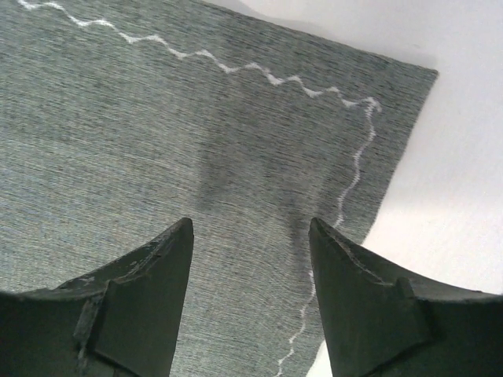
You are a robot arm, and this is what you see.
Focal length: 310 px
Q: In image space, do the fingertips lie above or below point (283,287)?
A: above
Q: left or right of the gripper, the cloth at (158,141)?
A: left
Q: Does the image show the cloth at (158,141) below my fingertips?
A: no
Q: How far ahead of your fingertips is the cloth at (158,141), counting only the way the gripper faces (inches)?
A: 1.1
